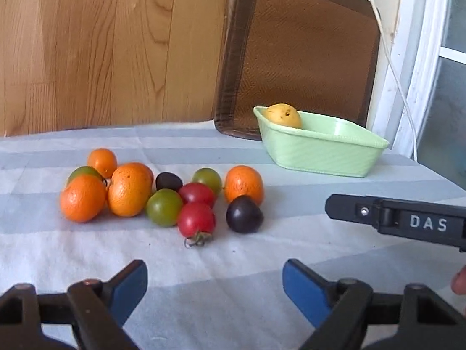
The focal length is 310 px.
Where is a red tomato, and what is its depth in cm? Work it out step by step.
Location: (194, 192)
Endpoints: (178, 190), (216, 196)
Apparent size = sqrt((216 - 178)**2 + (196 - 190)**2) = 38 px
True size ~ 3.1 cm
Distance = focal length * true size / apparent size = 310 * 3.1 / 38 = 25.3 cm
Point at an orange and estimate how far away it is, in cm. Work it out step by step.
Location: (243, 179)
Endpoints: (224, 183), (263, 186)
Apparent size = sqrt((263 - 224)**2 + (186 - 183)**2) = 39 px
True size ~ 3.3 cm
Distance = focal length * true size / apparent size = 310 * 3.3 / 39 = 26.2 cm
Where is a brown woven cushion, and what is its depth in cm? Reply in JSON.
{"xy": [301, 41], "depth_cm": 52.2}
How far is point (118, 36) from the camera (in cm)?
42.8
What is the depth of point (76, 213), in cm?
21.4
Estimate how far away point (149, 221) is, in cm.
24.6
